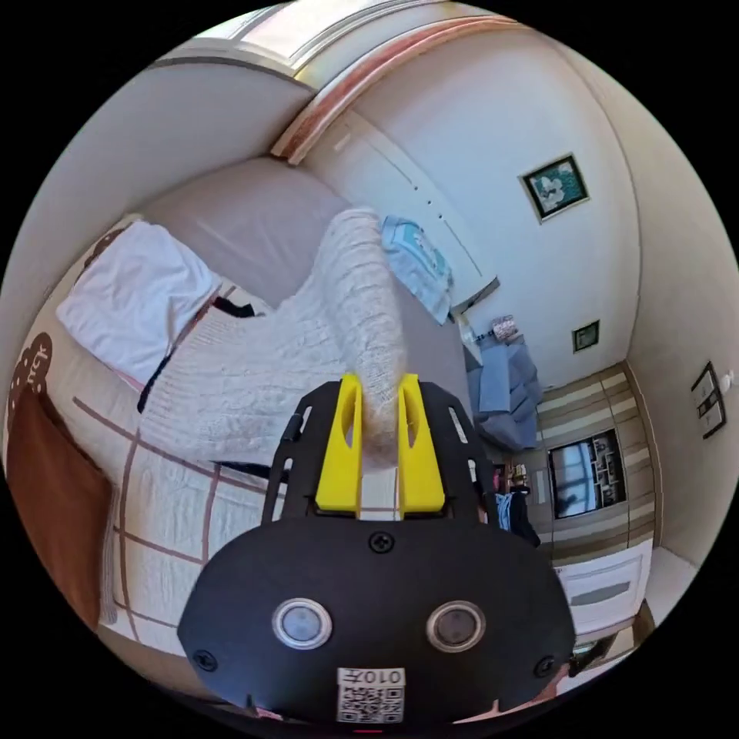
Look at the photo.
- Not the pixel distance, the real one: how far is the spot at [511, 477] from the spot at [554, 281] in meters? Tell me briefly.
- Somewhere around 2.63 m.
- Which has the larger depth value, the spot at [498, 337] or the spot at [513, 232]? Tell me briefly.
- Probably the spot at [498, 337].
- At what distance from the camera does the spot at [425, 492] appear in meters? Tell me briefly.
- Roughly 0.06 m.
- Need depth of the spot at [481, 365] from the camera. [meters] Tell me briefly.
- Maybe 2.45 m.
